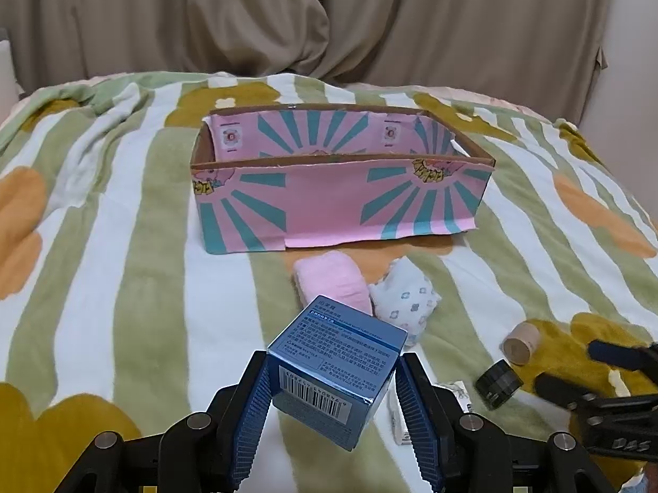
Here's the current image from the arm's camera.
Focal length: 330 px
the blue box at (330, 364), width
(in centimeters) 3.8 cm
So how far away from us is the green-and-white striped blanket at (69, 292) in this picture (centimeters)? 27.4 cm
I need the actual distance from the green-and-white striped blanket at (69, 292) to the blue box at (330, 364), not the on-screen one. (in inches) 13.6 in
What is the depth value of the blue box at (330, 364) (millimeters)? 96 mm
